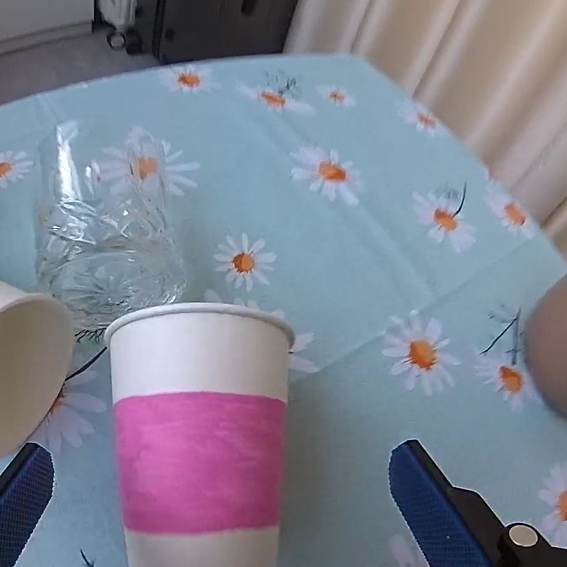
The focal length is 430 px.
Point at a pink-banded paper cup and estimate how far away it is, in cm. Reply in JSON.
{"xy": [198, 373], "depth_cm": 13.0}
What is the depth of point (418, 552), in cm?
17.4
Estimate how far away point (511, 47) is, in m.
0.556
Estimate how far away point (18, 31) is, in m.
1.005
